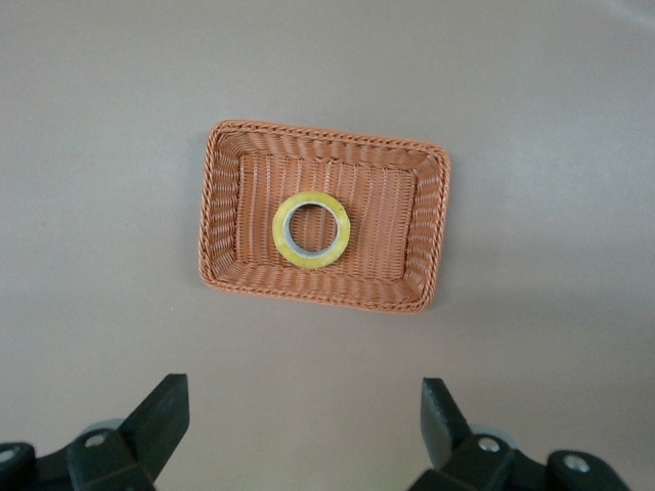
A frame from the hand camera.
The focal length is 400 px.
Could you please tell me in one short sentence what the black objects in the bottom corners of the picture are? They are the fingers of a gripper.
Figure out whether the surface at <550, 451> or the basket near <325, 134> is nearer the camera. basket near <325, 134>
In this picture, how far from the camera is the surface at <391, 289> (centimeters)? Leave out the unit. 61.2
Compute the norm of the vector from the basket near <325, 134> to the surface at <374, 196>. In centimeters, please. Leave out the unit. 12.4
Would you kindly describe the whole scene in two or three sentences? A rectangular brown wicker basket sits on a plain grey surface, with a roll of yellow tape lying inside it. Two black gripper fingers reach in from the bottom left and bottom right corners. The rest of the surface is empty.
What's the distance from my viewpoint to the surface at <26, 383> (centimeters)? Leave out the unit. 67.5
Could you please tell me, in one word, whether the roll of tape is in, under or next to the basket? In
